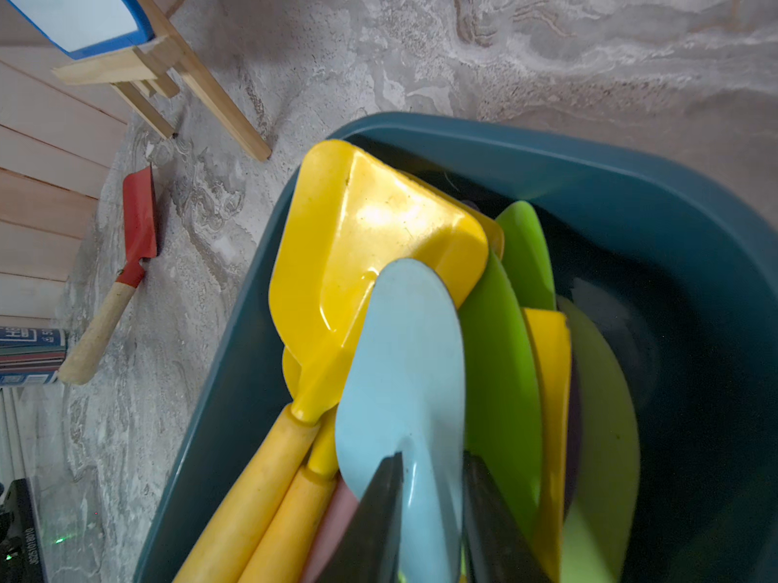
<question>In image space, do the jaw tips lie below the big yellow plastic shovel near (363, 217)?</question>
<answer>Yes.</answer>
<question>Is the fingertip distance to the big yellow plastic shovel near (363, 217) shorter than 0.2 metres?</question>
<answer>Yes.</answer>
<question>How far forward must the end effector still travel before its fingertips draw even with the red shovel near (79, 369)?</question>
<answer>Approximately 6.2 inches.</answer>
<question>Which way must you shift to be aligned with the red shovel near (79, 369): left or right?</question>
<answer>Left.</answer>
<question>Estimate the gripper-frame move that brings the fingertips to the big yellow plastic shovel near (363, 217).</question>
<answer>Left 1.0 inches, up 2.2 inches, forward 2.1 inches.</answer>
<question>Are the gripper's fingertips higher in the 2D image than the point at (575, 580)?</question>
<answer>Yes.</answer>
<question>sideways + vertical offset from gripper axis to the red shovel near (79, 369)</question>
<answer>Left 12.2 inches, down 3.9 inches.</answer>
